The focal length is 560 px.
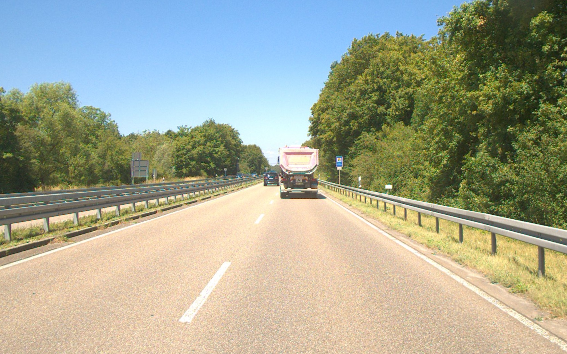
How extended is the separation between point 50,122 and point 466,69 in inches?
1929

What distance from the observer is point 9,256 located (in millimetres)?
10615

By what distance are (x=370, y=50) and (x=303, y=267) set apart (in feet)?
156

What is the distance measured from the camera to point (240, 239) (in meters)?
13.1

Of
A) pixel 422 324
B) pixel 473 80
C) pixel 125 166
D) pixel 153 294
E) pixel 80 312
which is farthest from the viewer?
pixel 125 166

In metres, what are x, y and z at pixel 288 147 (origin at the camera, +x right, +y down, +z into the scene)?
(0.40, -2.17, 42.46)

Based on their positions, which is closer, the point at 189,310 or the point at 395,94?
the point at 189,310

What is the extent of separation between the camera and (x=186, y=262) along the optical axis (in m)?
9.76

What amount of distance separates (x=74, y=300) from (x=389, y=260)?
537cm

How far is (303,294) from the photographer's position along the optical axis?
716 centimetres

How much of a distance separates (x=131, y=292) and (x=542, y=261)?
6857 millimetres

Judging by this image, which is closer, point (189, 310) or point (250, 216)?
point (189, 310)

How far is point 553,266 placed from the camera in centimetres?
885

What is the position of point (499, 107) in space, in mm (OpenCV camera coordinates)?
(6150, -1895, 15774)

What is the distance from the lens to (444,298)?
271 inches

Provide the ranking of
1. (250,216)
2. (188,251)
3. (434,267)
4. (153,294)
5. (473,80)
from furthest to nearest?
(250,216)
(473,80)
(188,251)
(434,267)
(153,294)

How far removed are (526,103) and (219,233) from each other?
29.4 ft

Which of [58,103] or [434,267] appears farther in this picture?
[58,103]

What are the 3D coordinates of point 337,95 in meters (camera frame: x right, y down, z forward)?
(5.48, -7.85, 56.54)

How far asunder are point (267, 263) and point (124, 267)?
2382mm

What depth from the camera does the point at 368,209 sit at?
2314cm

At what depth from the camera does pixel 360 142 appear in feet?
161

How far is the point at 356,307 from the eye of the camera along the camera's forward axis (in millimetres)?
6441
